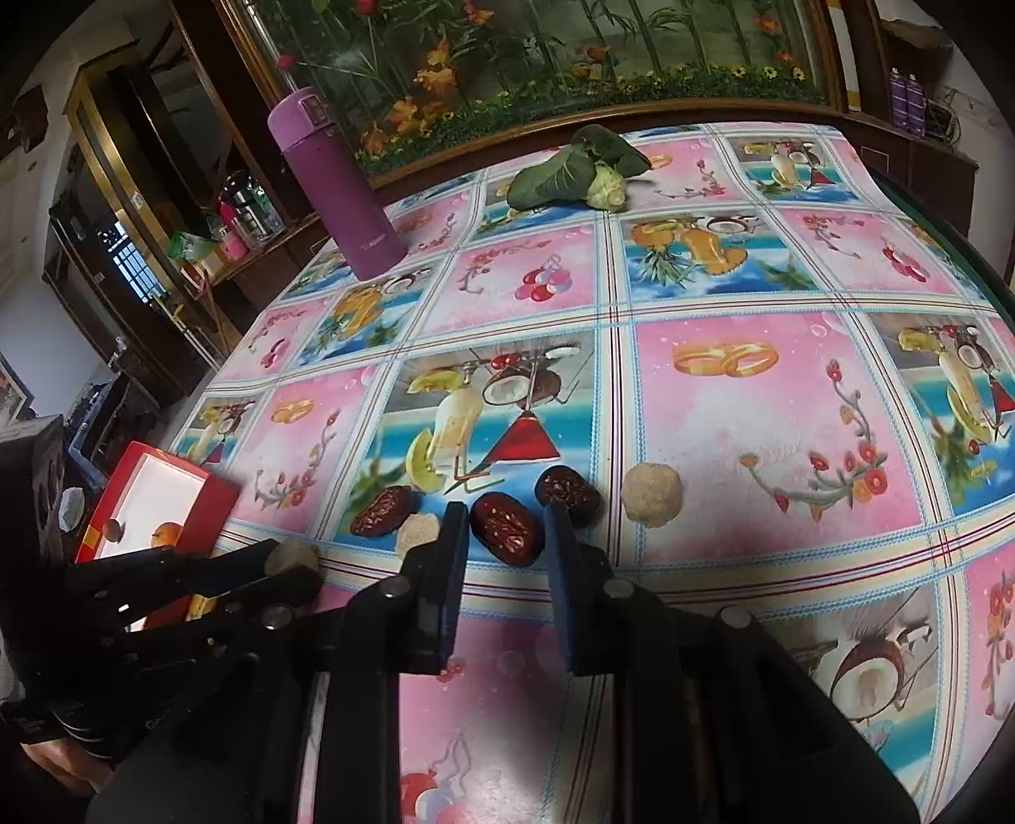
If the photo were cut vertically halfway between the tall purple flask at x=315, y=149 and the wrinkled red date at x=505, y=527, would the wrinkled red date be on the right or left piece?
Right

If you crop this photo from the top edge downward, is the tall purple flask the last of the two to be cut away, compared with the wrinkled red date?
No

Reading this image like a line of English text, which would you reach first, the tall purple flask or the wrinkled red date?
The tall purple flask

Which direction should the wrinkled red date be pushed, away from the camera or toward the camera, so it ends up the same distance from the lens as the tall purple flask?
Away from the camera

